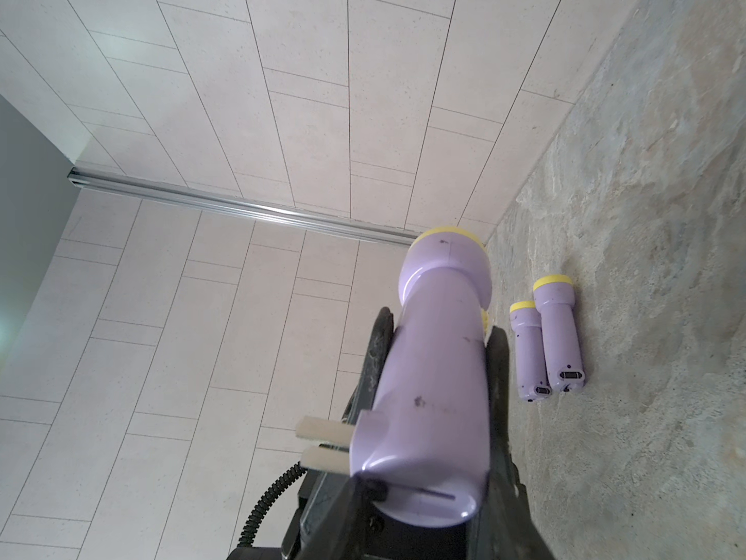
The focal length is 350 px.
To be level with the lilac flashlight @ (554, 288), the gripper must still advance 310mm.
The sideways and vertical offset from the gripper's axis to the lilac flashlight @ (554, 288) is 157mm right and 94mm down.
